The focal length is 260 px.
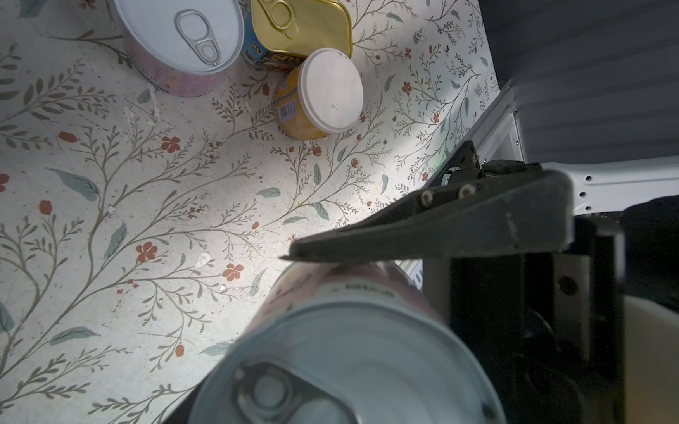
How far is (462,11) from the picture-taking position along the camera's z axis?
0.442 metres

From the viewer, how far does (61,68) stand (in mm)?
189

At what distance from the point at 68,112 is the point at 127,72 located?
0.158ft

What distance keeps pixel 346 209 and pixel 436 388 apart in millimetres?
283

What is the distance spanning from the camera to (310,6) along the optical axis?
0.784ft

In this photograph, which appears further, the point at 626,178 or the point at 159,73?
the point at 626,178

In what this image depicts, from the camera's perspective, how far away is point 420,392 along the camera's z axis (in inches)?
2.39

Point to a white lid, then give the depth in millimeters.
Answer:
(323, 95), 224 millimeters

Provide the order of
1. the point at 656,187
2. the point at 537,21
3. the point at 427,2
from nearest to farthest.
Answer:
the point at 656,187, the point at 427,2, the point at 537,21

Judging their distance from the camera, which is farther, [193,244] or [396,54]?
[396,54]

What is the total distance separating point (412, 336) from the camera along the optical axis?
0.060 metres

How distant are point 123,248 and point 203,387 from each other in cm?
21.4

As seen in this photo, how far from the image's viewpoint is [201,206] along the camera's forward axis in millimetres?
246

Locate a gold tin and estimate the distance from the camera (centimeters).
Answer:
(303, 19), 23.6 centimeters

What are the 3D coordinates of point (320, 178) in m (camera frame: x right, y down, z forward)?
(-0.022, -0.038, 0.315)

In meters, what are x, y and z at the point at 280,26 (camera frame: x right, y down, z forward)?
(-0.050, -0.148, 0.224)

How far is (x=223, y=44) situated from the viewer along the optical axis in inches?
7.51

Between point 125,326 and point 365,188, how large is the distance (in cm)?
27.8

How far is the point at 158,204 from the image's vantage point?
22.7 centimetres
